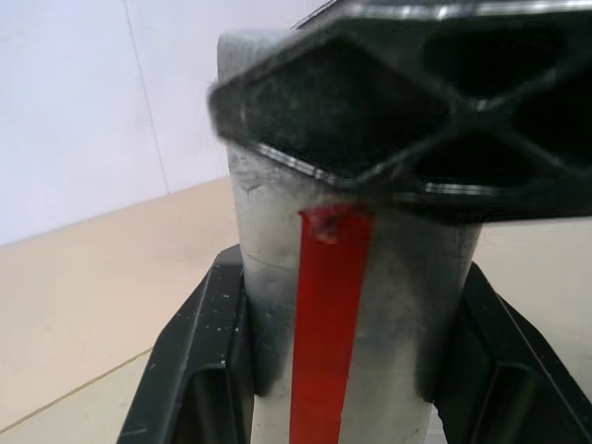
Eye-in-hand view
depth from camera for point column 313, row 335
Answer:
Approximately 6.3 centimeters.
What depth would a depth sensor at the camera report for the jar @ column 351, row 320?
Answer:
Somewhere near 6.1 centimeters.
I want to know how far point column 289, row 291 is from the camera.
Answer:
Maybe 6.4 centimeters.
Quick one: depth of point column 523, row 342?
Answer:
That's 6.3 centimeters.
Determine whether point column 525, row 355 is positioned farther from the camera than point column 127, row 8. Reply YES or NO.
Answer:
NO
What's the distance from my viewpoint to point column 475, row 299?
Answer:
Somewhere near 7.2 centimeters.
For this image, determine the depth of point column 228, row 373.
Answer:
About 5.9 centimeters.
